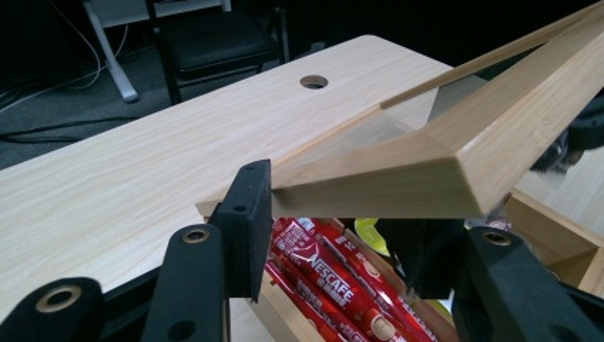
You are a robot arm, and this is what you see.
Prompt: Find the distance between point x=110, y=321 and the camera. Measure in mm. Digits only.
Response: 63

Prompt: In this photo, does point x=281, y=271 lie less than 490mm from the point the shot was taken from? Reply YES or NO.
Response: YES

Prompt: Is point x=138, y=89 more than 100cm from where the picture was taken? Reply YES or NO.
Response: YES

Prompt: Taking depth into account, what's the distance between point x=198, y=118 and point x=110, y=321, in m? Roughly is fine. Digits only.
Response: 0.43

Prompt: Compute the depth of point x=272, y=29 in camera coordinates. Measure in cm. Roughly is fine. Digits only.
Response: 135

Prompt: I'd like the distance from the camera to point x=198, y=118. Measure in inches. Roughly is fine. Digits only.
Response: 18

